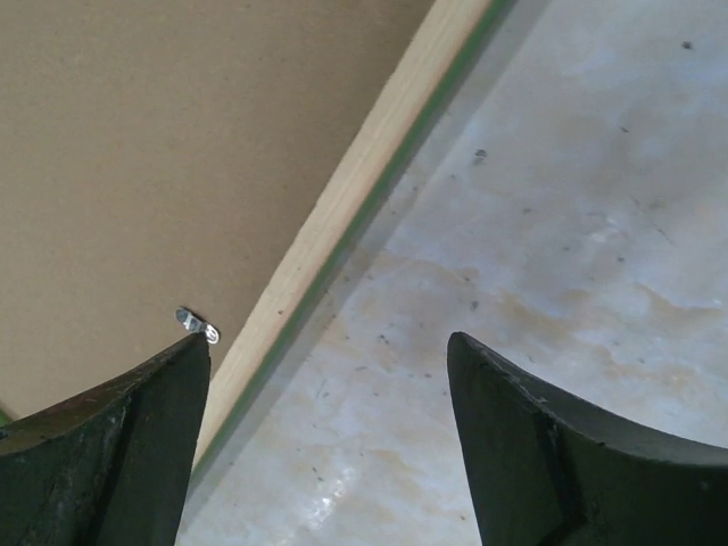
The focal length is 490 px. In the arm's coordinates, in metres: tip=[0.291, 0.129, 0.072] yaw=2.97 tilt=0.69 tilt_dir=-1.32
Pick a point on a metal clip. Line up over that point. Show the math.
Metal clip: at (195, 319)
Going straight down, the gripper lands at: (377, 292)
Error right in the image: about -0.082 m
Error up in the image: about -0.018 m
Image right, in the arm's axes = (cos(yaw), sin(yaw)) = (cos(2.97), sin(2.97)) = (-0.985, 0.171)
Image up, in the arm's axes = (-sin(yaw), cos(yaw)) = (-0.171, -0.985)
Move = error right * image right + error up * image up = -0.082 * (-0.985, 0.171) + (-0.018) * (-0.171, -0.985) = (0.084, 0.004) m
Target = tip + move = (0.291, 0.129) + (0.084, 0.004) = (0.375, 0.133) m
Distance to move = sqrt(0.084^2 + 0.004^2) = 0.084 m
Already lined up (within 0.02 m)? 0.084 >= 0.02, so no
